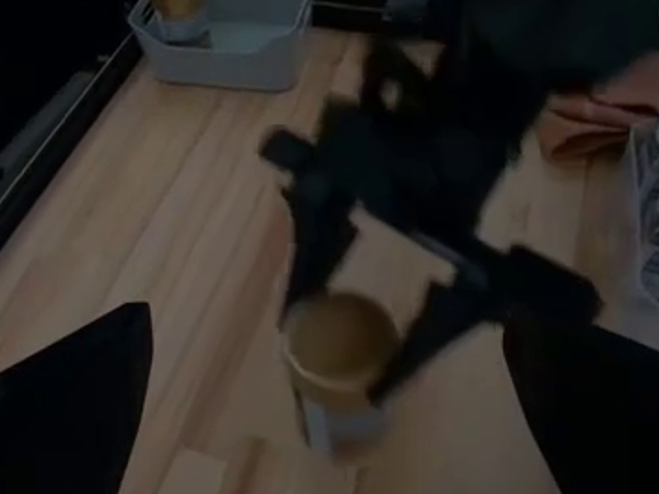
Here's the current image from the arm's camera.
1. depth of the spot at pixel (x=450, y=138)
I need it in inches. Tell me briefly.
That's 11 in.
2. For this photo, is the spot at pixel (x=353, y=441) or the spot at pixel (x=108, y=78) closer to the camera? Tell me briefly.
The spot at pixel (x=353, y=441), I think.
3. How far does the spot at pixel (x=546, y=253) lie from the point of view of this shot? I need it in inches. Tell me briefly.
Estimated at 22 in.
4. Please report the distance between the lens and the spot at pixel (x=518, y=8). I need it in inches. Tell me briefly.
Around 8 in.
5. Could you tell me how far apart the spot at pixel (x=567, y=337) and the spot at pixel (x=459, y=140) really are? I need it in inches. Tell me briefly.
Somewhere around 7 in.
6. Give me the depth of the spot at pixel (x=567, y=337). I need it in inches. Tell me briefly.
4 in.
